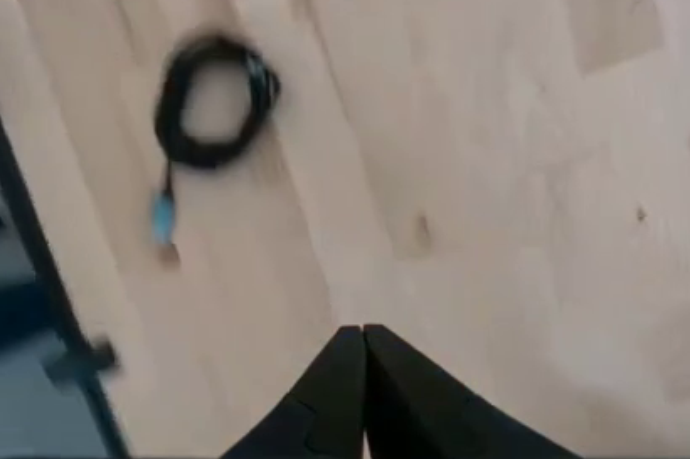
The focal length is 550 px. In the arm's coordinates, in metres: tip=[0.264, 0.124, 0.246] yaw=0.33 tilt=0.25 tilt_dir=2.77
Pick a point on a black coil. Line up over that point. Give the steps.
Black coil: at (211, 101)
Spot straight below the gripper: (394, 204)
Gap right in the picture: about -0.122 m
Gap up in the picture: about 0.065 m
Picture right, in the arm's axes = (cos(yaw), sin(yaw)) = (cos(0.33), sin(0.33)) = (0.946, 0.324)
Picture up, in the arm's axes = (-sin(yaw), cos(yaw)) = (-0.324, 0.946)
Move = gap right * picture right + gap up * picture up = -0.122 * (0.946, 0.324) + 0.065 * (-0.324, 0.946) = (-0.136, 0.022) m
Target = tip + move = (0.264, 0.124) + (-0.136, 0.022) = (0.128, 0.146) m
Distance to move = sqrt((-0.136)^2 + 0.022^2) = 0.138 m
Lined up before moving (within 0.02 m)? 0.138 >= 0.02, so no
